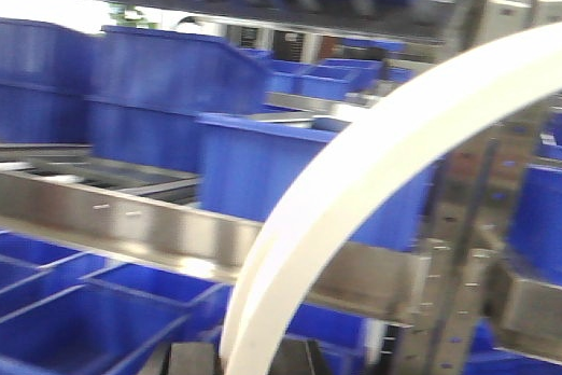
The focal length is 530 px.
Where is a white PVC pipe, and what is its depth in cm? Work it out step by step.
Position in the image: (325, 196)
Edges: (221, 359), (535, 28)
Apparent span = sqrt((535 - 221)^2 + (359 - 28)^2) = 456 px
True span ≈ 7.5 cm
Distance = focal length * true span / apparent span = 530 * 7.5 / 456 = 8.7 cm
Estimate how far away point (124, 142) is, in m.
1.306
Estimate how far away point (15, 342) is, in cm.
130.9
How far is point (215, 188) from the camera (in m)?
0.936
